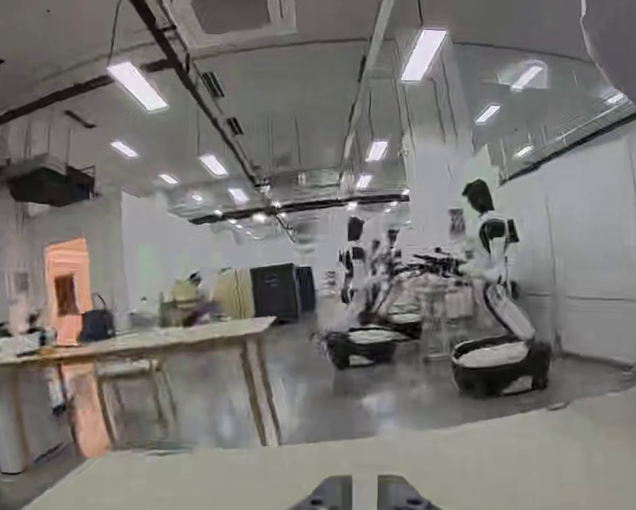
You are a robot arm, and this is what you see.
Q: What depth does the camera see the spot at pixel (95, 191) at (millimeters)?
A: 6910 millimeters
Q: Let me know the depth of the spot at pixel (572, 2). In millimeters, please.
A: 4378 millimeters
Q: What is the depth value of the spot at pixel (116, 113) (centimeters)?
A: 723.3 centimeters
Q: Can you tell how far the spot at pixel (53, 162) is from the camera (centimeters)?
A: 552.7 centimeters
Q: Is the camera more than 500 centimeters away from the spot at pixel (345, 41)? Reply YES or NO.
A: YES
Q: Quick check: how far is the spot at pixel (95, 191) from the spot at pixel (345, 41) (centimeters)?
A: 541.8 centimeters
